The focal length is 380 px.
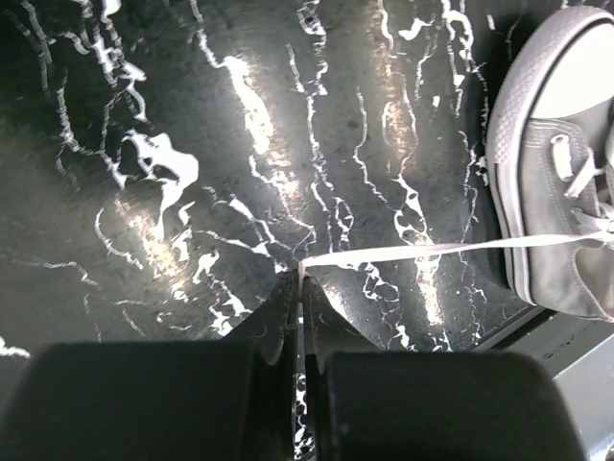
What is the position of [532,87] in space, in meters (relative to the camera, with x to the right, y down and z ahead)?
(0.140, -0.091, 0.231)

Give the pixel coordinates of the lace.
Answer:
[432,251]

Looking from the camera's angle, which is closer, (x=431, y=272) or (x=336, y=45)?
(x=336, y=45)

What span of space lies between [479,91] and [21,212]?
0.923ft

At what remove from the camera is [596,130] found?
0.253m

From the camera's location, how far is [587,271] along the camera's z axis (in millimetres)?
321

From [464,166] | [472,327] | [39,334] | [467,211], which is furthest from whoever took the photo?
[472,327]

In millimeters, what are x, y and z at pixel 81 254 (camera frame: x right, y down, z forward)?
(-119, 11, 194)

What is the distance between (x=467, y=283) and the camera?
33.9 cm

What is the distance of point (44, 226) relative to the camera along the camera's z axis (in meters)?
0.182

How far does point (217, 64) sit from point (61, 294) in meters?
0.146

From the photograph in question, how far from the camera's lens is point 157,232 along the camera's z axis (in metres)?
0.206

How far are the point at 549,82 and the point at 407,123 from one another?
8.9cm

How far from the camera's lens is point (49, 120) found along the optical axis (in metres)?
0.166

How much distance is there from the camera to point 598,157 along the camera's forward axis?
0.855ft

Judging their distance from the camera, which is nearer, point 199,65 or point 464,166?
point 199,65

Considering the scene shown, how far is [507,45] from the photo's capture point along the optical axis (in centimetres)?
25.1

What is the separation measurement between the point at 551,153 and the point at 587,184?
0.122ft
